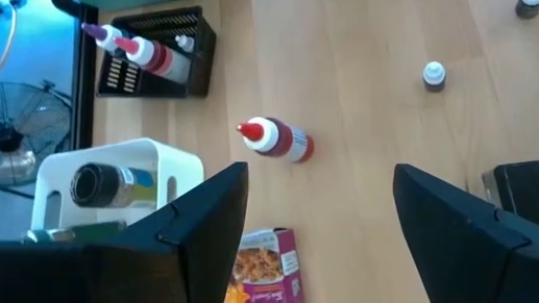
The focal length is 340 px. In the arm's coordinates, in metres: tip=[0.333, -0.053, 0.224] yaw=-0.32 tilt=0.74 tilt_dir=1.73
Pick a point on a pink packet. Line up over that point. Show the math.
Pink packet: at (264, 261)
Going straight down, the gripper lands at: (397, 205)
Gap right in the image ≈ -0.121 m
Gap up in the image ≈ -0.049 m
Image right, in the arm's axes = (cos(yaw), sin(yaw)) = (cos(-0.32), sin(-0.32)) = (0.949, -0.315)
Image up, in the arm's axes = (-sin(yaw), cos(yaw)) = (0.315, 0.949)
Move = gap right × image right + gap up × image up = -0.121 × (0.949, -0.315) + (-0.049) × (0.315, 0.949) = (-0.130, -0.008) m
Target = tip + move = (0.333, -0.053) + (-0.130, -0.008) = (0.203, -0.061) m
Length of the move = √((-0.130)² + (-0.008)²) = 0.130 m
Lined up already (within 0.02 m)? 0.130 ≥ 0.02, so no
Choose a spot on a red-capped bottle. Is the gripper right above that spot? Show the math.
Red-capped bottle: at (277, 140)
Going straight down, the gripper lands at: (397, 205)
Gap right in the image ≈ -0.085 m
Gap up in the image ≈ 0.053 m
Image right, in the arm's axes = (cos(yaw), sin(yaw)) = (cos(-0.32), sin(-0.32)) = (0.949, -0.315)
Image up, in the arm's axes = (-sin(yaw), cos(yaw)) = (0.315, 0.949)
Move = gap right × image right + gap up × image up = -0.085 × (0.949, -0.315) + 0.053 × (0.315, 0.949) = (-0.064, 0.077) m
Target = tip + move = (0.333, -0.053) + (-0.064, 0.077) = (0.269, 0.024) m
Length of the move = √((-0.064)² + 0.077²) = 0.100 m
Lined up (within 0.02 m)? 0.100 ≥ 0.02, so no
